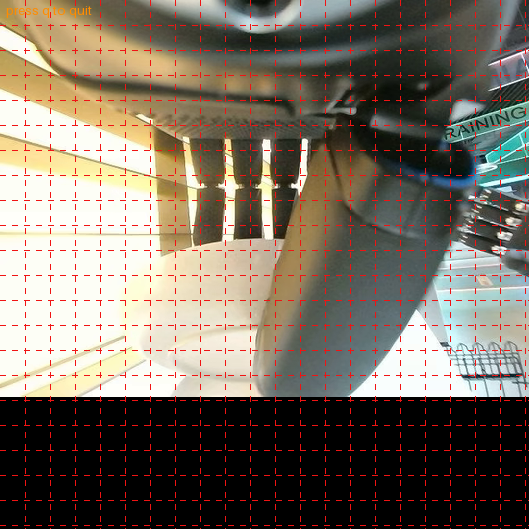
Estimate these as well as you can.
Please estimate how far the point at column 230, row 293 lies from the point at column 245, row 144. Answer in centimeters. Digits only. 6.9
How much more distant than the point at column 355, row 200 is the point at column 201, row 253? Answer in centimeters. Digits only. 4.6
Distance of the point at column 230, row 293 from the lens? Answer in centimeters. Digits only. 9.0
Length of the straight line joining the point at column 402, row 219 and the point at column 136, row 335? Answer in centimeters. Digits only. 11.3
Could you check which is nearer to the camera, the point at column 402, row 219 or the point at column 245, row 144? point at column 402, row 219
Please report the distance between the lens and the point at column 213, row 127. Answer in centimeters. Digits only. 7.8
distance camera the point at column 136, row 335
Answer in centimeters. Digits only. 10.7
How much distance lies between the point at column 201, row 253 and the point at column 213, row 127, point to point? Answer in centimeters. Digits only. 4.6
